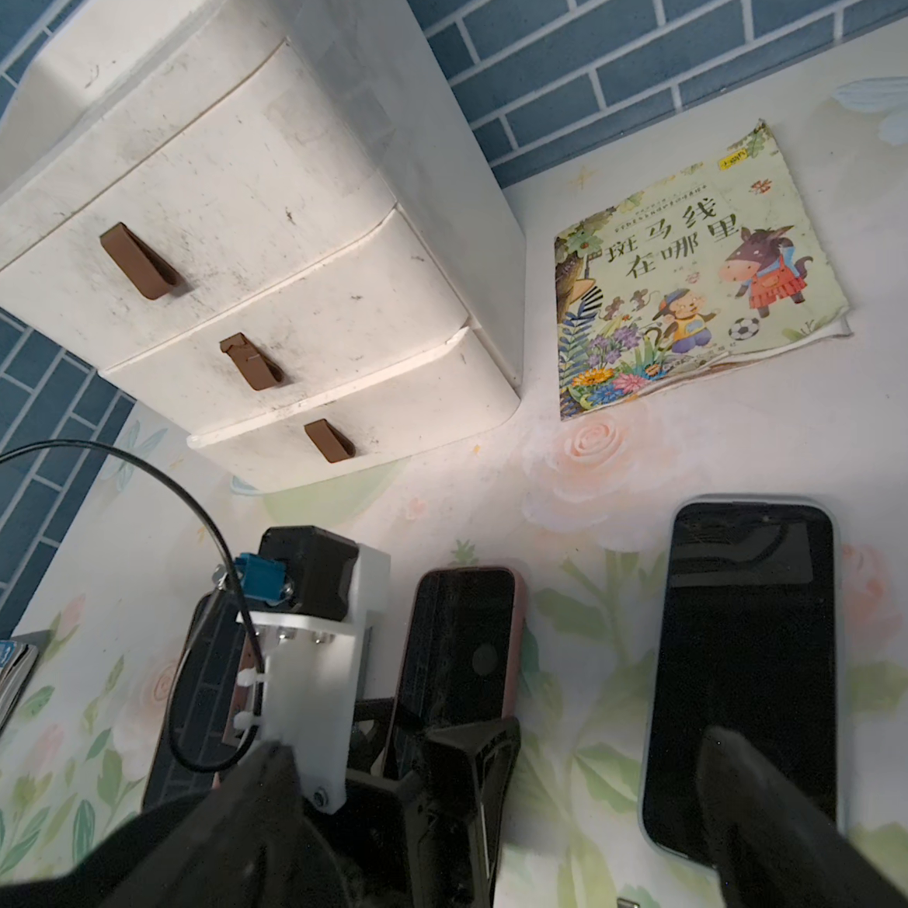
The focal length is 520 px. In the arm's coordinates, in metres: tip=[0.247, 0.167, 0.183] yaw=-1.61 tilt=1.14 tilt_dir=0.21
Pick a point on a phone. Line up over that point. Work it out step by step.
Phone: at (749, 634)
Spot straight below the gripper: (684, 814)
Error right in the image ≈ 0.042 m
Error up in the image ≈ 0.063 m
Image right, in the arm's axes = (cos(yaw), sin(yaw)) = (cos(-1.61), sin(-1.61)) = (-0.039, -0.999)
Image up, in the arm's axes = (-sin(yaw), cos(yaw)) = (0.999, -0.039)
Move = error right × image right + error up × image up = 0.042 × (-0.039, -0.999) + 0.063 × (0.999, -0.039) = (0.061, -0.044) m
Target = tip + move = (0.247, 0.167) + (0.061, -0.044) = (0.308, 0.123) m
Distance to move = √(0.061² + (-0.044)²) = 0.075 m
Lined up to begin with (within 0.02 m)? 0.075 ≥ 0.02, so no
